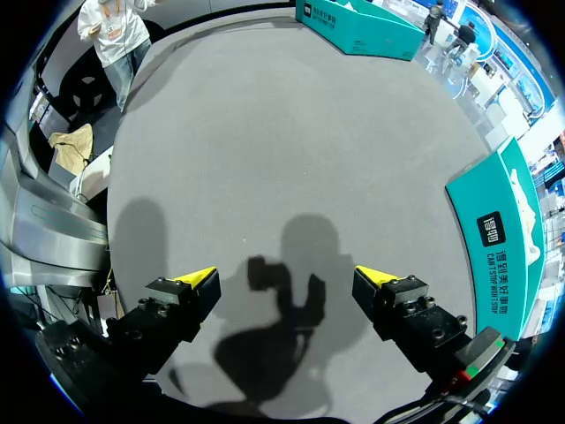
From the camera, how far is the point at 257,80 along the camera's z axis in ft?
1.043

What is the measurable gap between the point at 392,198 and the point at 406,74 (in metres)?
0.430

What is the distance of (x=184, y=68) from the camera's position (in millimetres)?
346

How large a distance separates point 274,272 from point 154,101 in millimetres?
446

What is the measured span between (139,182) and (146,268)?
14.5 cm

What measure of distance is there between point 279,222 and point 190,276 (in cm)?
15.2

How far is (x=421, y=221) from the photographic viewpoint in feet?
0.780

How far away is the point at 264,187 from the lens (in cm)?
24.9

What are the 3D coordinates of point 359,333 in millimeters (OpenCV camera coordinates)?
(97, 172, 190)

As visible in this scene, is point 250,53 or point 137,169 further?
point 250,53

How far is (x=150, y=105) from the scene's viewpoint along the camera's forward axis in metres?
0.304

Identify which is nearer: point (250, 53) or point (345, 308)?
point (345, 308)

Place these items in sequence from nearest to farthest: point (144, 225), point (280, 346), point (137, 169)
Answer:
point (280, 346), point (144, 225), point (137, 169)

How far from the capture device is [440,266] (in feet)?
0.704

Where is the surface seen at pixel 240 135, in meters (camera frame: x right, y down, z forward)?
(-0.072, -0.106, 0.274)

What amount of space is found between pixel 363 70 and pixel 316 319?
0.518m

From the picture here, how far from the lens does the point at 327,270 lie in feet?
0.714

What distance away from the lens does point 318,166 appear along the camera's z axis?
0.852ft

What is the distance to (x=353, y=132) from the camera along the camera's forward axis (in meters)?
0.282

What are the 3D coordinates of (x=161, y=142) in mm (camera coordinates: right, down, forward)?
(-225, -110, 271)

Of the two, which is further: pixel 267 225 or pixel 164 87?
pixel 164 87

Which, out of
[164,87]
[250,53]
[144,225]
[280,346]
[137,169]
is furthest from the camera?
[250,53]

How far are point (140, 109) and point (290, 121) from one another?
364 millimetres
